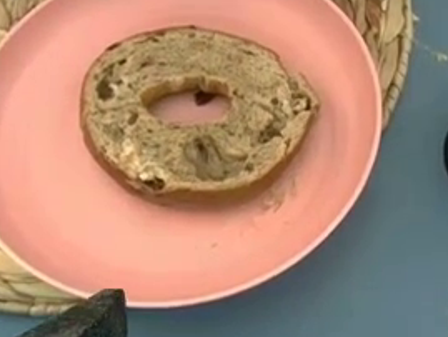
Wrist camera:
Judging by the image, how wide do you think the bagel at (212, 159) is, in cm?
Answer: I'd estimate 11.3 cm.
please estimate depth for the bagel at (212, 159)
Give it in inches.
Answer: The depth is 9.6 in.
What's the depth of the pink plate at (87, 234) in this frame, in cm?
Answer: The camera is 25.3 cm from the pink plate at (87, 234).
